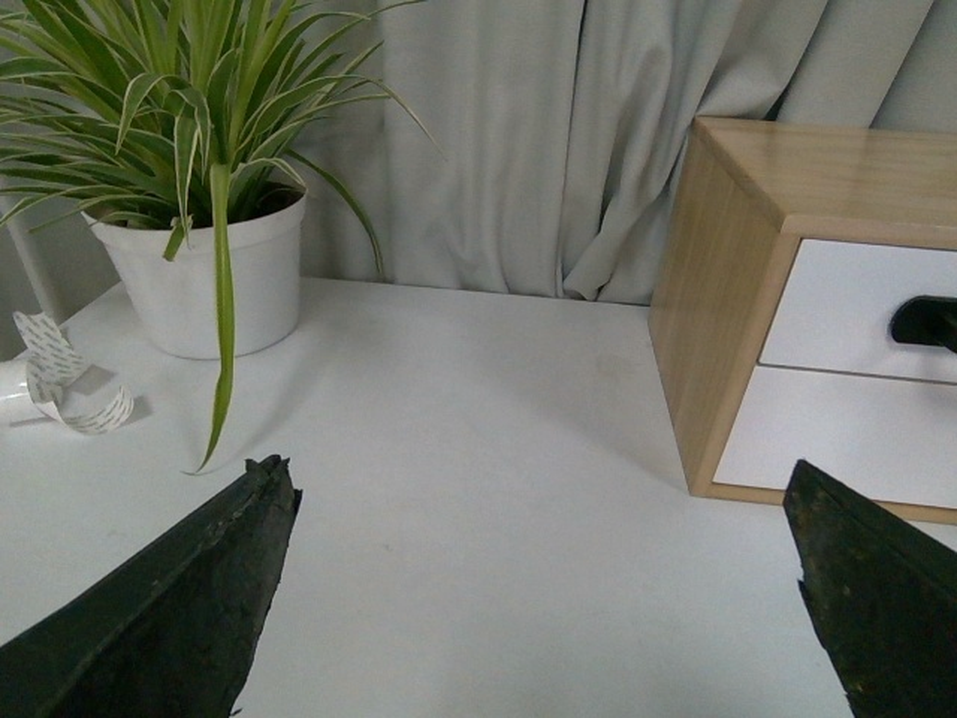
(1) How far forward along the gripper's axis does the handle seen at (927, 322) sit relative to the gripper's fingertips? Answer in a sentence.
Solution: Depth-wise, along the approach, the handle seen at (927, 322) lies in front of the fingers by 20.8 cm.
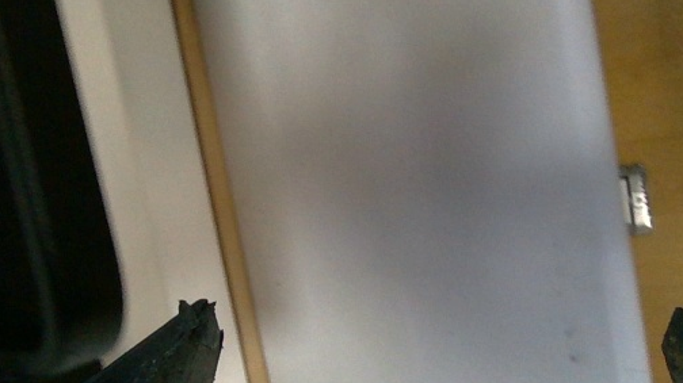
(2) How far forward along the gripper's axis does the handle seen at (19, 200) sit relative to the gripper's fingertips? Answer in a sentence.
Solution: Depth-wise, along the approach, the handle seen at (19, 200) lies in front of the fingers by 0.6 cm.
